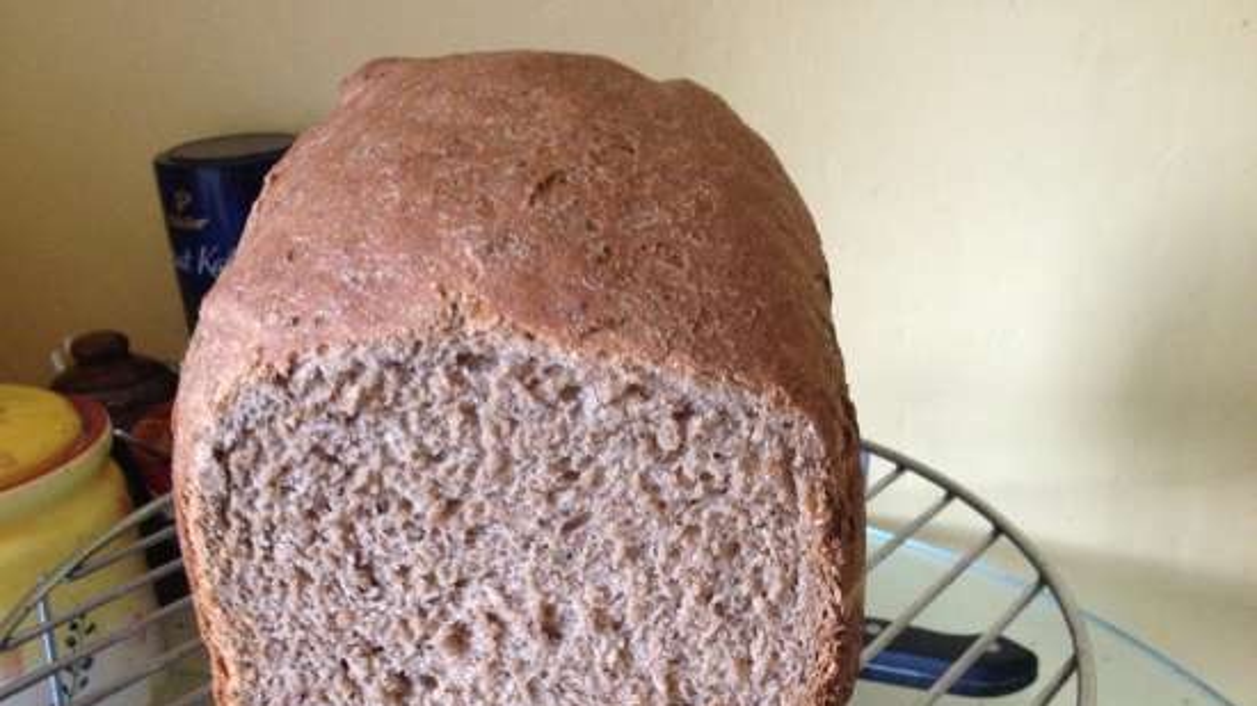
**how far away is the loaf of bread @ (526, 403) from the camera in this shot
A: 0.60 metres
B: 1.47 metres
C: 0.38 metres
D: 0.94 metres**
C

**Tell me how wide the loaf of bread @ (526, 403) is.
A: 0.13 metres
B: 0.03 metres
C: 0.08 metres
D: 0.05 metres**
A

